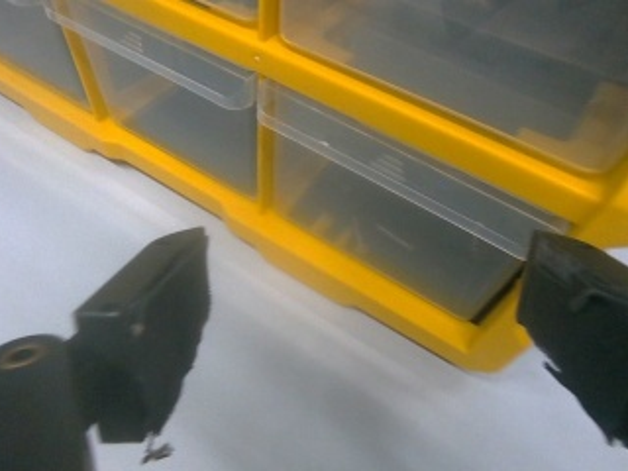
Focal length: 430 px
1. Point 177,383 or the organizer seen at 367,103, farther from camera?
organizer seen at 367,103
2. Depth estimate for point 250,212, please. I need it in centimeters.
22.7
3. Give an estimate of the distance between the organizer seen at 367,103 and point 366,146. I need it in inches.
0.6
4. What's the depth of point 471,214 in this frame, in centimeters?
13.9
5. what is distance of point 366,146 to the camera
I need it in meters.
0.148
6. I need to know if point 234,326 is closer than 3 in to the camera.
Nope.
